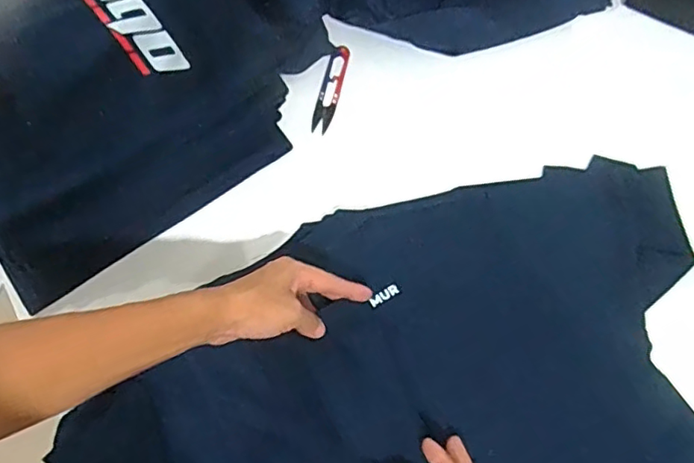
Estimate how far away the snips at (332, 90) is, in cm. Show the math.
Edge pixels: (346, 46), (321, 133)
Physical span ≈ 10.7 cm
Span in the image = sqrt((346 - 321)^2 + (133 - 46)^2) = 91 px
Focal length ≈ 590 px
Distance = focal length * physical span / span in the image = 590 * 10.7 / 91 = 69.4 cm
